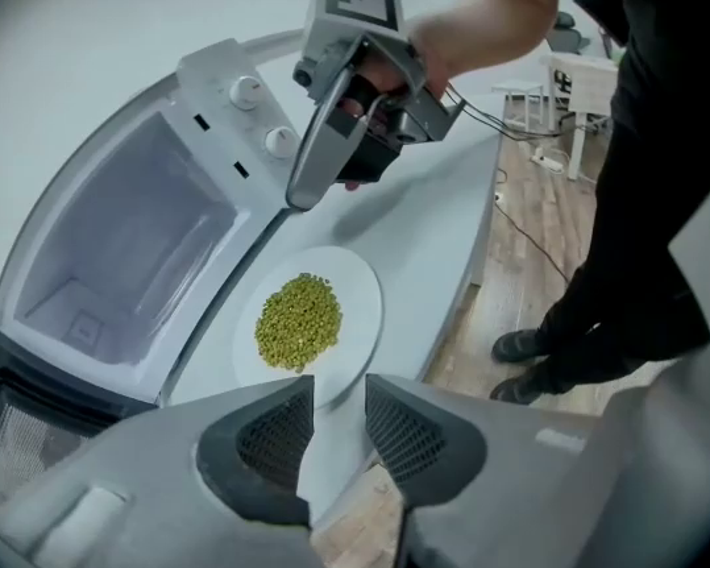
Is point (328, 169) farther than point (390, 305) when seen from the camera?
No

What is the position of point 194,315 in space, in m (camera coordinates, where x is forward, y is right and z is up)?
(0.218, -0.212, -0.044)

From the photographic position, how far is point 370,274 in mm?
165

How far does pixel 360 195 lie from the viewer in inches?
9.77

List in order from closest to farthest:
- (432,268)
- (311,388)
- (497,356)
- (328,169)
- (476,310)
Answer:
1. (311,388)
2. (328,169)
3. (432,268)
4. (497,356)
5. (476,310)

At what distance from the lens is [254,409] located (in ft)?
0.198

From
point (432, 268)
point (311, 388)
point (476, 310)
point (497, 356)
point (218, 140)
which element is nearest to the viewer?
point (311, 388)

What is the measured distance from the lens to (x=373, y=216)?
21.3 cm

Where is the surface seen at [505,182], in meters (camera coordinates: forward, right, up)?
(1.114, 1.065, 0.703)

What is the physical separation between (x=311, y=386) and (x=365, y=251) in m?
0.131

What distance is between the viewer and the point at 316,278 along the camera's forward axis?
7.52 inches

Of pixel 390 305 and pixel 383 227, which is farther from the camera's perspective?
pixel 383 227

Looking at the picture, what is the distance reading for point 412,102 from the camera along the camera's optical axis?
4.81 inches

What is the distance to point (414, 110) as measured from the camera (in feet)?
0.416

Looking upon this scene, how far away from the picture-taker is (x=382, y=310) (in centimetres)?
15.0

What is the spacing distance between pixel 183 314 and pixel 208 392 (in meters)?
0.104

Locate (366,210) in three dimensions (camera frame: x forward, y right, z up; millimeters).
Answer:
(225, 14, 87)

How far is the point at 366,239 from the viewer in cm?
19.9

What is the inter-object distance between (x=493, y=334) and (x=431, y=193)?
841mm

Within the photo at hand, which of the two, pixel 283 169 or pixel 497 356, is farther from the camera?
pixel 497 356

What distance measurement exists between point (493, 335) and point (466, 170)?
2.717 ft

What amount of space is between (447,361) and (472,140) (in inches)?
32.52

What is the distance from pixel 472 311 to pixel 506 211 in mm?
709
